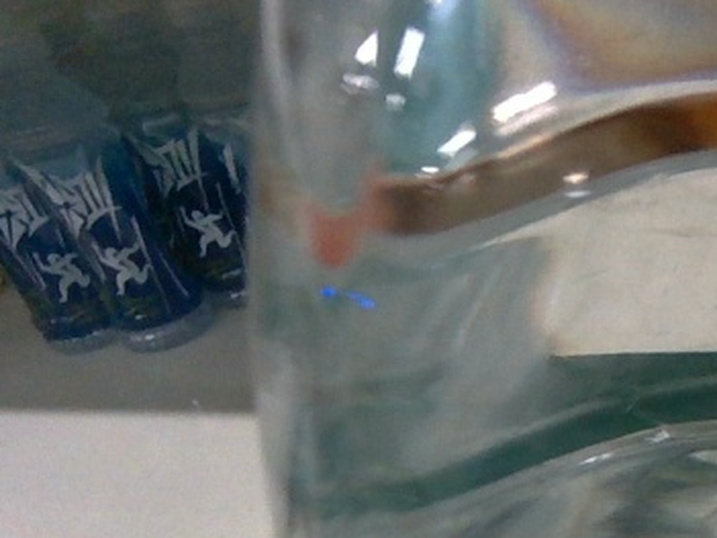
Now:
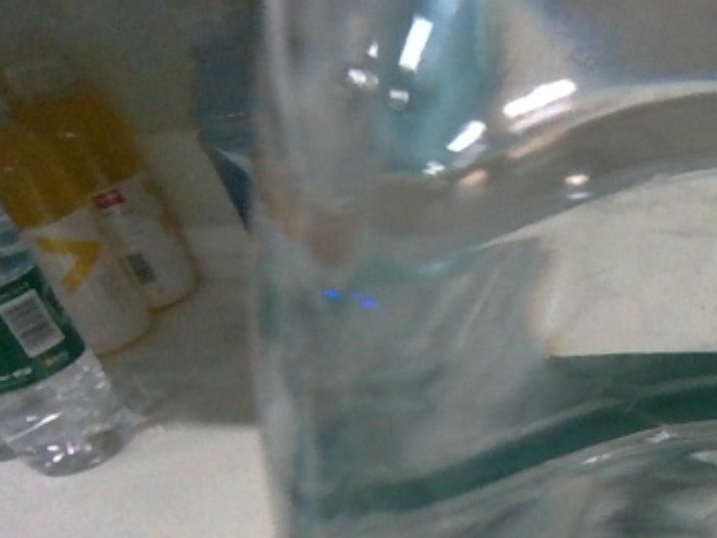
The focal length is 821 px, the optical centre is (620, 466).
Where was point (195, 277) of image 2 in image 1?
[0, 280]
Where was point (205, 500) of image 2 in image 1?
out of view
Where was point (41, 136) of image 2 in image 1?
out of view
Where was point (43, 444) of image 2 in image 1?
out of view
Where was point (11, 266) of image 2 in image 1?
out of view
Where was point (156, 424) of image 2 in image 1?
out of view
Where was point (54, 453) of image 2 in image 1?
out of view
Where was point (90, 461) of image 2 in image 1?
out of view
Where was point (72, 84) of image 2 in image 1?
out of view
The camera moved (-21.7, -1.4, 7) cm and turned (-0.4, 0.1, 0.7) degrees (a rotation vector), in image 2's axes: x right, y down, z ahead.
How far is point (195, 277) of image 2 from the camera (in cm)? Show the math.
Same point in image 1: (0, 280)
Lens distortion: small
Without the rotation = (0, 280) rotated by (0.4, -0.1, -0.7) degrees = (-6, 281)
Parallax in x = -6 − 195 = -201 px
Pixels from centre = -6 − 620 = -626 px
Depth = (focal length × move right − pixels from centre × move ahead) ÷ parallax = (821 × (-21.7) − (-626) × 7) ÷ (-201) = (-17815.7 − (-4382)) ÷ (-201) = -13433.7 ÷ (-201) = 66.8 cm
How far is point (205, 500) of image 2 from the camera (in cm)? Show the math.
Same point in image 1: out of view, so can't triangulate
Estimated depth ≈ 45.1 cm
